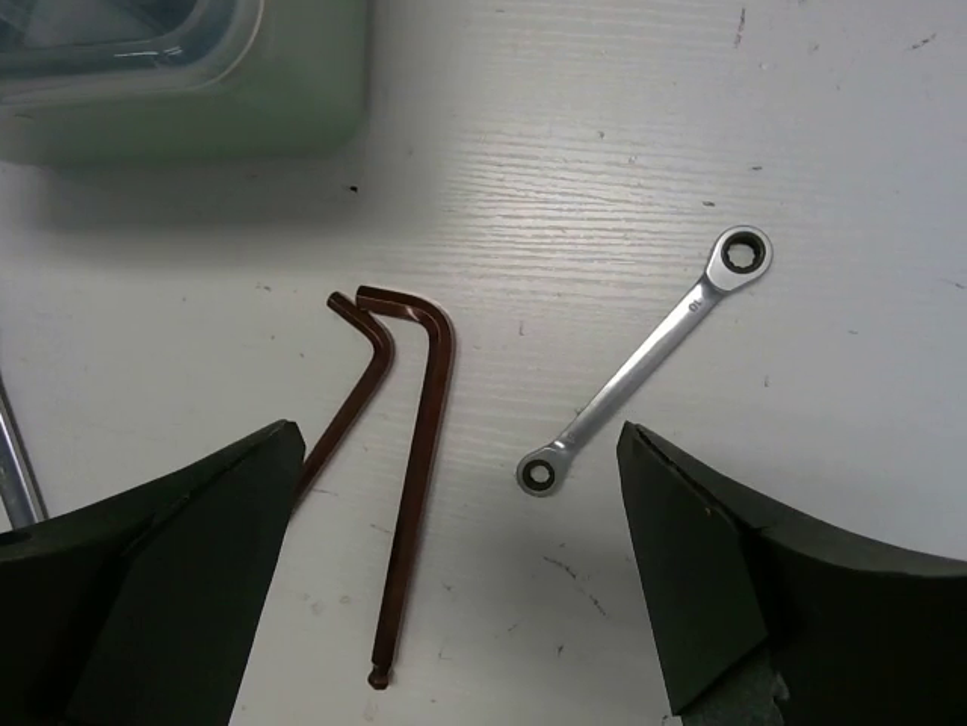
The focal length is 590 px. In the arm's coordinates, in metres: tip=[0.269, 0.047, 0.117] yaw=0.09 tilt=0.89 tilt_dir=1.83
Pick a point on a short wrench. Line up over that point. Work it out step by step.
Short wrench: pixel (541, 469)
Spot straight below the gripper: (521, 407)
Error right in the picture: about 0.009 m
Error up in the picture: about -0.026 m
Picture right, in the arm's axes = (cos(yaw), sin(yaw)) = (cos(0.09), sin(0.09)) = (0.996, 0.090)
Picture up, in the arm's axes = (-sin(yaw), cos(yaw)) = (-0.090, 0.996)
Move = error right * picture right + error up * picture up = 0.009 * (0.996, 0.090) + (-0.026) * (-0.090, 0.996) = (0.011, -0.025) m
Goal = tip + move = (0.269, 0.047) + (0.011, -0.025) = (0.280, 0.022) m
Length of the move = sqrt(0.011^2 + (-0.025)^2) = 0.027 m
Already lined up (within 0.02 m)? 0.027 >= 0.02, so no
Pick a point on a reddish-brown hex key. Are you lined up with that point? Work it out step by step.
Reddish-brown hex key: pixel (390, 303)
Spot straight below the gripper: (521, 407)
Error right in the picture: about -0.057 m
Error up in the picture: about 0.045 m
Picture right, in the arm's axes = (cos(yaw), sin(yaw)) = (cos(0.09), sin(0.09)) = (0.996, 0.090)
Picture up, in the arm's axes = (-sin(yaw), cos(yaw)) = (-0.090, 0.996)
Move = error right * picture right + error up * picture up = -0.057 * (0.996, 0.090) + 0.045 * (-0.090, 0.996) = (-0.061, 0.040) m
Goal = tip + move = (0.269, 0.047) + (-0.061, 0.040) = (0.208, 0.087) m
Length of the move = sqrt((-0.061)^2 + 0.040^2) = 0.073 m
Lined up (within 0.02 m)? 0.073 >= 0.02, so no
